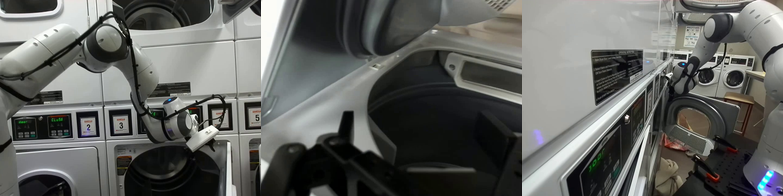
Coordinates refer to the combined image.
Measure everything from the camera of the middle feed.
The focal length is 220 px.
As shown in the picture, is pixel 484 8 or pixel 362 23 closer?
pixel 362 23

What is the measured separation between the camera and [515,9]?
0.716 meters

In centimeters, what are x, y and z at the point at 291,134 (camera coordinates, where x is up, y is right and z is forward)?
(-3.6, -9.8, 21.4)

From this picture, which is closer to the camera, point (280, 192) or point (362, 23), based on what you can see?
point (280, 192)

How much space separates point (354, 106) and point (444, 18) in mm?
252

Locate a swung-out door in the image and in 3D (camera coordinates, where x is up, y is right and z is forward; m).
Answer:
(317, 66), at (0.029, -0.066, 0.195)

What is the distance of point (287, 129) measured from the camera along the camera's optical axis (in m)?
0.218

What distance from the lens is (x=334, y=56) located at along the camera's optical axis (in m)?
0.210

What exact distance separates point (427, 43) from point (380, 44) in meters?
0.290

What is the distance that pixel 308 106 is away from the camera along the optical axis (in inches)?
9.97

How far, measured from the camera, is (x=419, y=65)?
51.3cm

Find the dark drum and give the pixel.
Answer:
(436, 115)

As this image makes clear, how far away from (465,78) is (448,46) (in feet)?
0.340

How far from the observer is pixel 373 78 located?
0.350 metres

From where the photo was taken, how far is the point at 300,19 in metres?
0.115

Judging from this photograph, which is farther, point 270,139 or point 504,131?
point 270,139

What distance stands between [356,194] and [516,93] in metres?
0.501

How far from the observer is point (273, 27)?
0.108 metres

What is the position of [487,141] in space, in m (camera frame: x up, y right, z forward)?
(-0.027, 0.060, 0.149)
